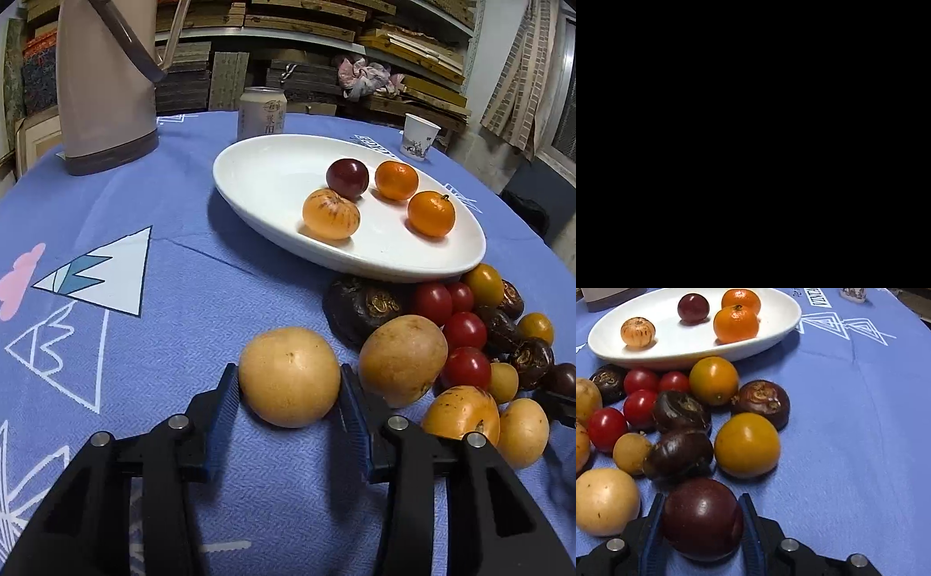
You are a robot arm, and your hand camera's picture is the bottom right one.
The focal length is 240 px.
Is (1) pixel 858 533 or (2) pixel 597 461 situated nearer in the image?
(1) pixel 858 533

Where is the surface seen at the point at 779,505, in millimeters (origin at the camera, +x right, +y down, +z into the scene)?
(16, 42, 130)

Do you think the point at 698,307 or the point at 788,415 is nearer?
the point at 788,415

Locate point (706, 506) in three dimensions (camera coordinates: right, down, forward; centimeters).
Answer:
(-1.9, 3.2, 9.4)

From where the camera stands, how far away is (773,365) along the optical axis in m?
0.220

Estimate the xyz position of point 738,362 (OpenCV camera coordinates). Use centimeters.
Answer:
(-1.2, -6.8, 22.3)

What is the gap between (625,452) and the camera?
0.127 m

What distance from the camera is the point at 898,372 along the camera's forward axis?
22.7 cm

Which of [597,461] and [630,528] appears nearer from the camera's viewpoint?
[630,528]

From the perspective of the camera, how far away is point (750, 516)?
0.096m

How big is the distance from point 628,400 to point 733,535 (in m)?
0.122

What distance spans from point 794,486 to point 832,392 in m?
0.099

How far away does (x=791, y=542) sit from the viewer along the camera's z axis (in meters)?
0.077

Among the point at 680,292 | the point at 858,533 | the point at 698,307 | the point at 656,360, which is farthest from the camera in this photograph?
the point at 680,292

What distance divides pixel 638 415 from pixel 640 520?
0.296ft

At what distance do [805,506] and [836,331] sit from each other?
24.6 centimetres

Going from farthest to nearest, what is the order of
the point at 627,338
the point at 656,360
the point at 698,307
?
the point at 698,307, the point at 627,338, the point at 656,360

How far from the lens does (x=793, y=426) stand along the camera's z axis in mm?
171

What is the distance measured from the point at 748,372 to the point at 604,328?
0.202 meters

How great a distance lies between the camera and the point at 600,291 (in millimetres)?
371

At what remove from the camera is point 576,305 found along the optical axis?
1.516ft

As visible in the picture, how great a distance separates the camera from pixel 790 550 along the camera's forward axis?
0.073 m

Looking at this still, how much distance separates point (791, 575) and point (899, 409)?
186 mm
